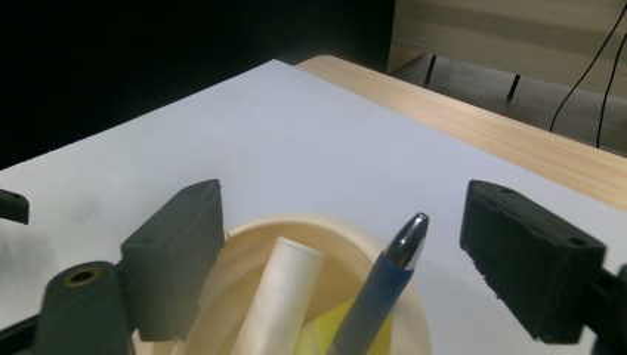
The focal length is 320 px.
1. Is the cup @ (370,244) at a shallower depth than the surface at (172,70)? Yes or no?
Yes
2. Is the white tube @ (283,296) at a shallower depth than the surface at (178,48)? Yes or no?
Yes
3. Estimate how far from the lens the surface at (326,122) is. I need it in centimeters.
About 36.7 cm
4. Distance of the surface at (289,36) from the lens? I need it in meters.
About 0.901 m
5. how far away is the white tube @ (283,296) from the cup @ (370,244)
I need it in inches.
About 1.7 in
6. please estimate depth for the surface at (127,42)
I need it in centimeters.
About 64.1 cm
